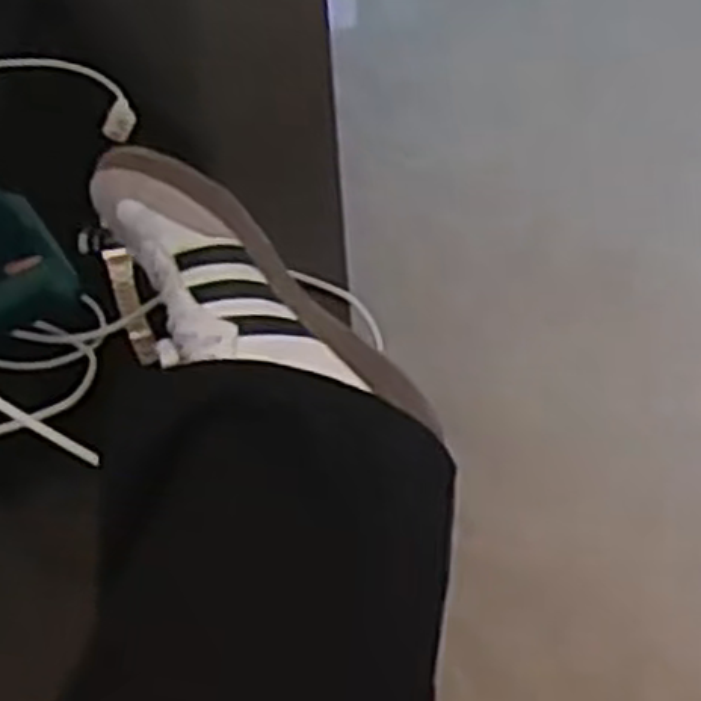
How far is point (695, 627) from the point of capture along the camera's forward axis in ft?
4.91

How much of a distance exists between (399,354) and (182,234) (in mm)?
972

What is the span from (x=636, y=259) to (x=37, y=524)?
124.0 cm

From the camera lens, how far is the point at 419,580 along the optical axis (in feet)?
2.12

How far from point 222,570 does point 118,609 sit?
0.191 feet

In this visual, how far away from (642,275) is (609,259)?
5.6 cm

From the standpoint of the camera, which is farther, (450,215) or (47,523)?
(450,215)

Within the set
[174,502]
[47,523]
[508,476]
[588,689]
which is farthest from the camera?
[508,476]

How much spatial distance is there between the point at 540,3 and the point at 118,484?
198.9 cm

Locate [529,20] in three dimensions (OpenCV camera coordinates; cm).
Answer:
(35.5, -65.7, 236.6)

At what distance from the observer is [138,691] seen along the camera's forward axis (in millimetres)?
542

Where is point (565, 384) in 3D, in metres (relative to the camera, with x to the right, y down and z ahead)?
(0.313, 0.051, 1.710)

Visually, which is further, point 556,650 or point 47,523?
point 556,650

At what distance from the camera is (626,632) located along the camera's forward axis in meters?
1.48

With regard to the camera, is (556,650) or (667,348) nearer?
(556,650)

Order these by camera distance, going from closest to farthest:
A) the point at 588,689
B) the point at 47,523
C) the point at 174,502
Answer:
the point at 174,502 → the point at 47,523 → the point at 588,689

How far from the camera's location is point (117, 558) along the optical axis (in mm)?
599

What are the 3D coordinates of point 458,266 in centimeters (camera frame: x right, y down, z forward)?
(16.0, -12.5, 175.1)

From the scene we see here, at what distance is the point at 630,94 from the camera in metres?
2.33

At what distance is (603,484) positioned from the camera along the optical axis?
5.329 ft

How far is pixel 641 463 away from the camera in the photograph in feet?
5.42

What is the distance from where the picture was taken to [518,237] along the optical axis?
1.82 m

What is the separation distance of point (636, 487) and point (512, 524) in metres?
0.19
